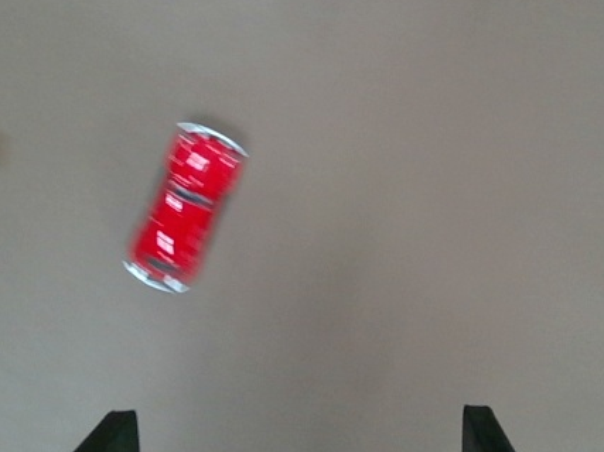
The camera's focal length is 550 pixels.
Input: find the forward offset of the red beetle toy at (207, 160) from the fingertips along the gripper's pointing direction
Output: 21.0 cm
Input: The red beetle toy at (207, 160) — how much sideways and how much up or down to line up?
Output: Left by 7.8 cm, up by 7.9 cm
